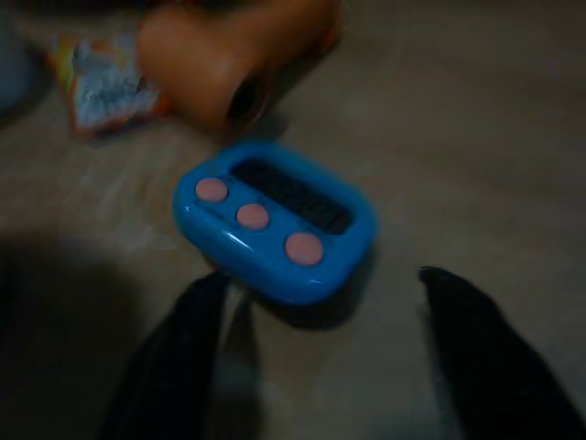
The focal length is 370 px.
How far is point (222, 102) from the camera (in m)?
0.14
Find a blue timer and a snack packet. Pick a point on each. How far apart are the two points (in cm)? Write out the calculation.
Blue timer: at (275, 220), depth ≈ 11.8 cm
Snack packet: at (97, 79), depth ≈ 17.0 cm
Offset in the image plane ≈ 10.6 cm
Depth offset = 17.0 - 11.8 = 5.2 cm
Total distance = √(offset in the image plane² + depth offset²) = √(10.6² + 5.2²) = 11.8 cm
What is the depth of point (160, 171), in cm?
16.6
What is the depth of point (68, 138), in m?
0.17
